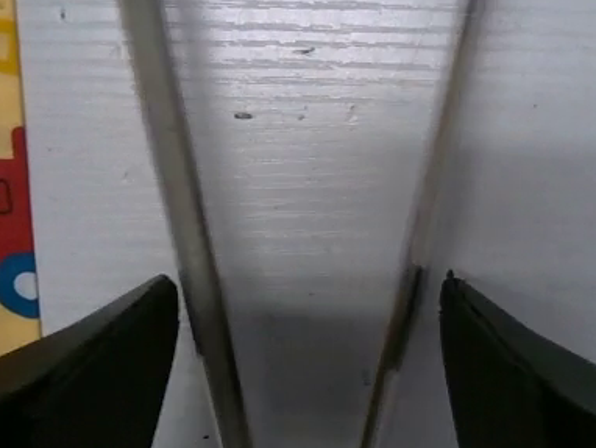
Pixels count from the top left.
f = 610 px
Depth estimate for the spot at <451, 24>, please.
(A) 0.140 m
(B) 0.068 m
(A)
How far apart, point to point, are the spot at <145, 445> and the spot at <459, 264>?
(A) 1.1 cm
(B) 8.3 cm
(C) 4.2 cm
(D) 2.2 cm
(B)
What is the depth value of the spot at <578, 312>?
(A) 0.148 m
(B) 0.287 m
(A)
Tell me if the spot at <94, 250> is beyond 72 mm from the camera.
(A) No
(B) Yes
(B)
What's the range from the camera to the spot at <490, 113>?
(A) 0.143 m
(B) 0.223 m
(A)
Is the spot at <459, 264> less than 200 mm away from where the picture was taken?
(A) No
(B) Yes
(B)
